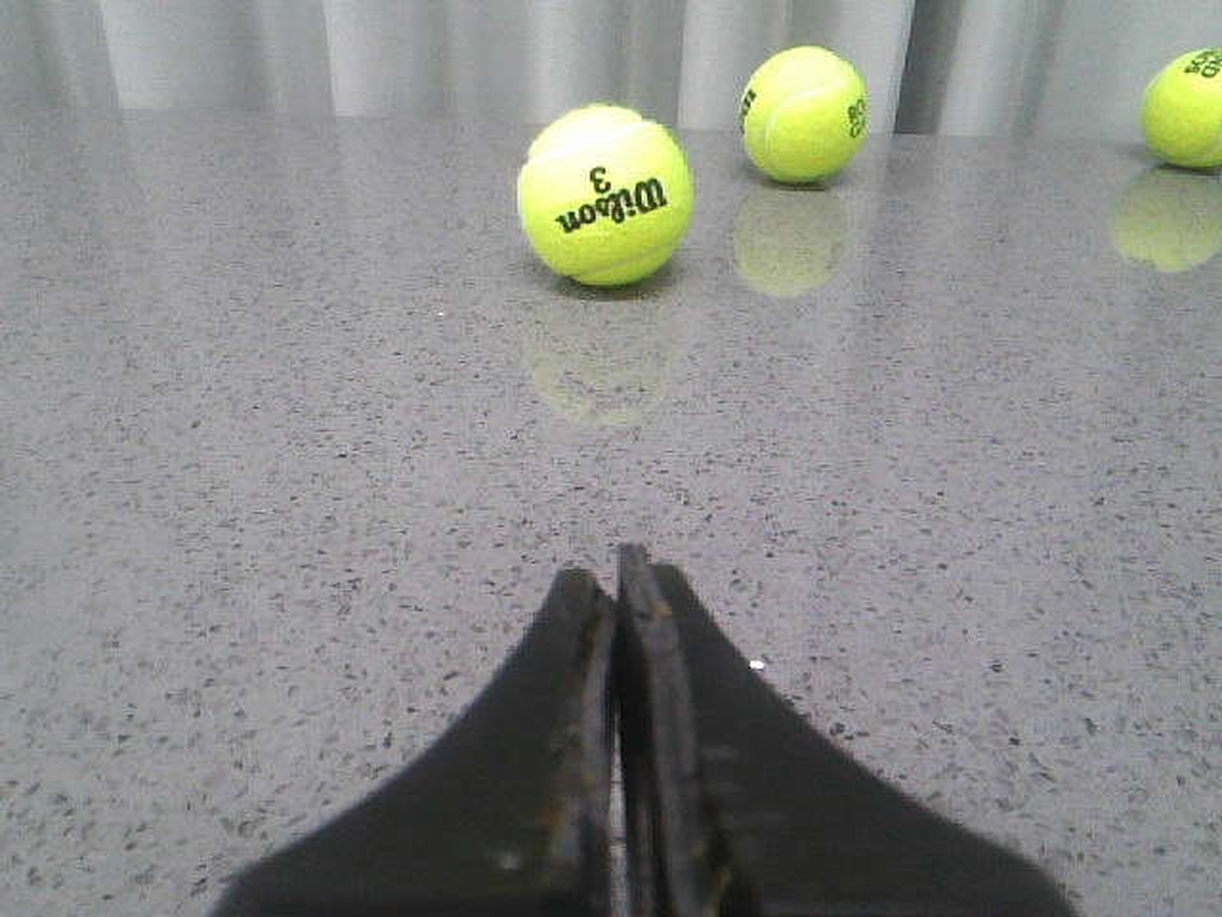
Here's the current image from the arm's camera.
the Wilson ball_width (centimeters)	6.8
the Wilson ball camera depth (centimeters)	34.3
